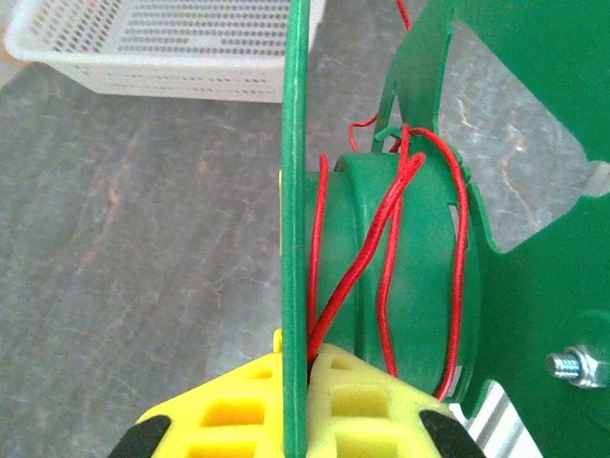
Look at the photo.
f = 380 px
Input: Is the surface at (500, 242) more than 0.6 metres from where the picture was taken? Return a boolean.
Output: False
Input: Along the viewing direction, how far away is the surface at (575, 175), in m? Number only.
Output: 0.391
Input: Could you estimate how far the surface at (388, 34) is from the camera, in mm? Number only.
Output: 484
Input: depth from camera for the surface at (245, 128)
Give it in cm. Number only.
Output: 46.0
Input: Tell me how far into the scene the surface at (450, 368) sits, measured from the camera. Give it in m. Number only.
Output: 0.117
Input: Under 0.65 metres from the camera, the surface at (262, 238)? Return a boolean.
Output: True
